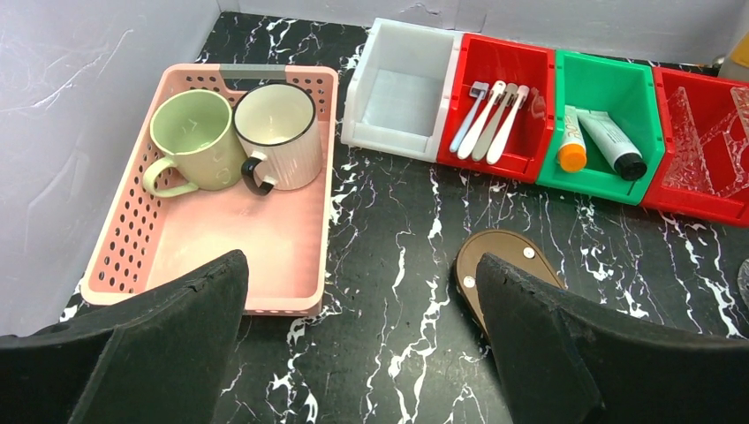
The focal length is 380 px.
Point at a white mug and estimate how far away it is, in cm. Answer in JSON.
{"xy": [276, 130], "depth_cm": 44.5}
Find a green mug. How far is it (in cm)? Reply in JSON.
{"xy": [193, 136], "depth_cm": 45.1}
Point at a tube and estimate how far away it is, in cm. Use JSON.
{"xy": [623, 155], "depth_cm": 42.9}
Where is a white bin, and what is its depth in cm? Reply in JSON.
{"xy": [404, 74], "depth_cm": 56.6}
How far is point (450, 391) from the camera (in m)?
0.366
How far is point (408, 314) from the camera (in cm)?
40.2
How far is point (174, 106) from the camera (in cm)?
42.1
